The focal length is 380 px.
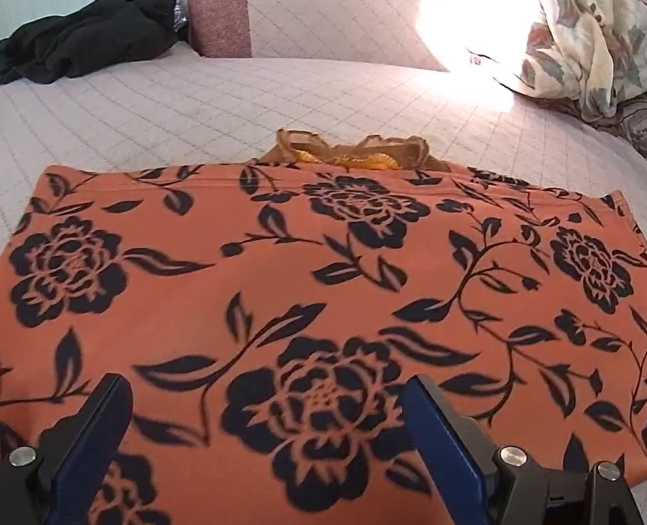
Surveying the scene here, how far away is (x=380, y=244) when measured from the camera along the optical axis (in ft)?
0.68

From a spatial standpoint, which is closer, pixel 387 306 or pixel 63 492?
pixel 63 492

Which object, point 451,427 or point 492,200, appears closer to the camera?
point 451,427

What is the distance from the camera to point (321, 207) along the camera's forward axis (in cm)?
21.8

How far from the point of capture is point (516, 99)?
1.707 ft

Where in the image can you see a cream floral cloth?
[581,29]

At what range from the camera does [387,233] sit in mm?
213

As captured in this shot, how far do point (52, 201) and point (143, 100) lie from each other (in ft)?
0.77

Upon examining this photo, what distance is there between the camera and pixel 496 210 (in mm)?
248

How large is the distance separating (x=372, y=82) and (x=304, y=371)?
0.43 metres

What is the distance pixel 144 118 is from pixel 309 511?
37.7 cm

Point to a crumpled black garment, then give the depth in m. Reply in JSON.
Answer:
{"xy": [81, 42], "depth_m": 0.387}

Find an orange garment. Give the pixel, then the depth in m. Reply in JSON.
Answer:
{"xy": [297, 307], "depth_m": 0.170}

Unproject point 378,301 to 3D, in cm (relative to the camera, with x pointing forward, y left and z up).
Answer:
(18.0, -2.6, -1.8)

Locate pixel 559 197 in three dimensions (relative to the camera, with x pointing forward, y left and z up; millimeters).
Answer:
(283, -208, 57)

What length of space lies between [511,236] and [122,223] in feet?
0.78

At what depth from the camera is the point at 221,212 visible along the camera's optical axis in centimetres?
20.9

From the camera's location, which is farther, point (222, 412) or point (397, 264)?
point (397, 264)

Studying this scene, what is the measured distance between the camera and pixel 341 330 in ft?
0.54

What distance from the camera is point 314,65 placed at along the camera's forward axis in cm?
50.4
